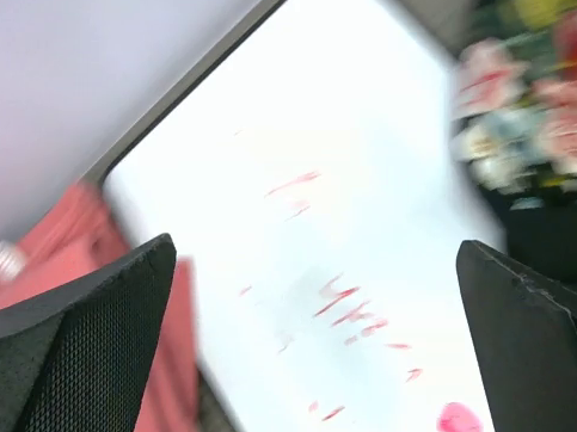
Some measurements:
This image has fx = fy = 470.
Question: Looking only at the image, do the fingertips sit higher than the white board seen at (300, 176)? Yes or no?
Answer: no

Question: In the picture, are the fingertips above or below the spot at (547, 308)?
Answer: above

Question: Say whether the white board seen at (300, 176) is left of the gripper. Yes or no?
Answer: yes

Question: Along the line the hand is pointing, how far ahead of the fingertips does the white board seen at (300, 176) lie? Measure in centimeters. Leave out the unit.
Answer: 15.6

